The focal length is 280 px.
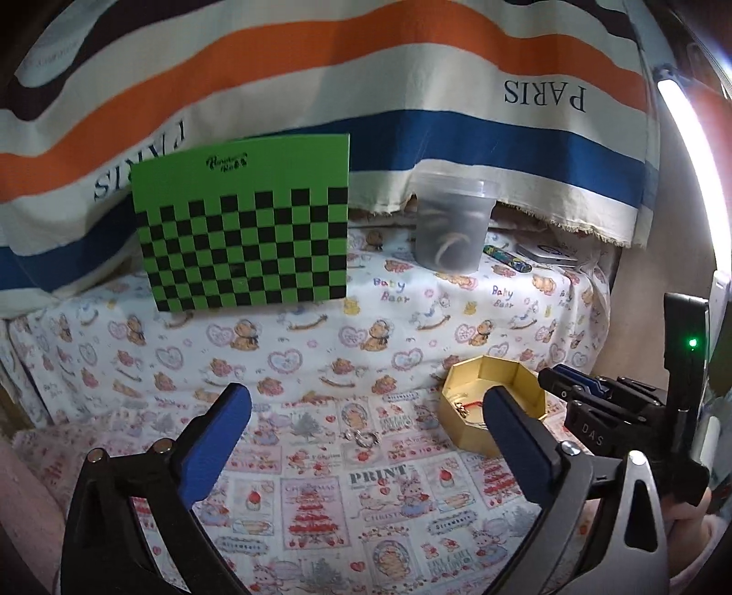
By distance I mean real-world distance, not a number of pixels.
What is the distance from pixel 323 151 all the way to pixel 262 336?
0.176 m

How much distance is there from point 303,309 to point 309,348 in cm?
4.7

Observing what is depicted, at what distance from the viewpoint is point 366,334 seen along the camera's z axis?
0.279 m

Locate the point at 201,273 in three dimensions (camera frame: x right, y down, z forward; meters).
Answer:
(-0.128, -0.025, 0.195)

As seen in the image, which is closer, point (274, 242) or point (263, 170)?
point (263, 170)

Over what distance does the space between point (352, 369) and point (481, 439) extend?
0.505ft

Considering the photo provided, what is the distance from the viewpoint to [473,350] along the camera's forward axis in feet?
1.064

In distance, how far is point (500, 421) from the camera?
0.294 ft

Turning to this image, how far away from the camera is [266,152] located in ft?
0.534

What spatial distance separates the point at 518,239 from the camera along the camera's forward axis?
386 millimetres

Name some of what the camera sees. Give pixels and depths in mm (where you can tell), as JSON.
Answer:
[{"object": "clear plastic tub", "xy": [453, 224]}, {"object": "green checkered box", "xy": [243, 229], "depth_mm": 187}, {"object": "gold octagonal box", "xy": [513, 382], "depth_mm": 318}]

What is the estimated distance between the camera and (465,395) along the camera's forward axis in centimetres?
31.5

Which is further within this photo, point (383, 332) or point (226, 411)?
point (383, 332)

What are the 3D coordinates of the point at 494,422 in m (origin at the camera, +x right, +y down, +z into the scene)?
(0.051, 0.046, 0.095)

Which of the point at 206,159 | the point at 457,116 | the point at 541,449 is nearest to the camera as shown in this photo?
the point at 541,449

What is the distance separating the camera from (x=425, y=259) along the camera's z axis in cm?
29.8

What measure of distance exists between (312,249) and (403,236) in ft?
0.583

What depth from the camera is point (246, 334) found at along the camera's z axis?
25.3 centimetres
